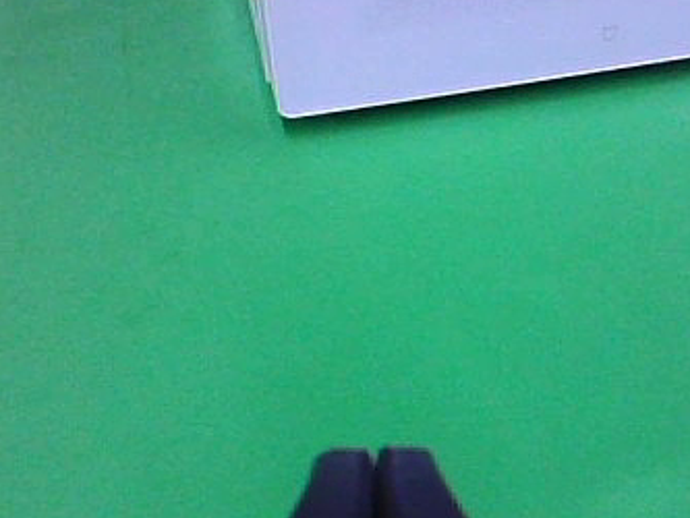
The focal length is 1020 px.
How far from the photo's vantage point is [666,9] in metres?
0.509

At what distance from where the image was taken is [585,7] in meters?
0.500

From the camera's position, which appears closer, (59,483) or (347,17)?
(59,483)

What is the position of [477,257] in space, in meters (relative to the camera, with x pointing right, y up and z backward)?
(0.062, 0.000, -0.475)

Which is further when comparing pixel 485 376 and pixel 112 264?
pixel 112 264

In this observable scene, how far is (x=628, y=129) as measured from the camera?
1.724ft

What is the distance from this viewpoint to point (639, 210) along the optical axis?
1.599ft

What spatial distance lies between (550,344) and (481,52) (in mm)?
159

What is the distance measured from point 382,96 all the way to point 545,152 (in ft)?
0.290

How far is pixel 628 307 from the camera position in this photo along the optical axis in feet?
1.476

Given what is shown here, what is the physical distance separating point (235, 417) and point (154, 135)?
0.612ft

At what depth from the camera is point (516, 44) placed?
0.510m

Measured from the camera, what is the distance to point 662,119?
52.9cm

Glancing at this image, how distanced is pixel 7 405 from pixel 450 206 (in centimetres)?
22.1

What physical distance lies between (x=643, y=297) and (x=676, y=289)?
0.016 metres

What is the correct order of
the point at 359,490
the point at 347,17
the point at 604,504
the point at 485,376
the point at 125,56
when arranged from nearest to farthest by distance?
1. the point at 359,490
2. the point at 604,504
3. the point at 485,376
4. the point at 347,17
5. the point at 125,56

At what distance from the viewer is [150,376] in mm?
443

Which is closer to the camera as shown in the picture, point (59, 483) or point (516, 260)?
point (59, 483)

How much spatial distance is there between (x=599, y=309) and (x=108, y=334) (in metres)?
0.219

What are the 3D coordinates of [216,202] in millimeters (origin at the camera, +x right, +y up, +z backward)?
(-64, 28, -510)

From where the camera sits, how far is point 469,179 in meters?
0.509

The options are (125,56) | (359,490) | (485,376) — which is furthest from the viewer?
(125,56)

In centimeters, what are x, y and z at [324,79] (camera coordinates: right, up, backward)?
(-1.0, 8.9, -50.7)
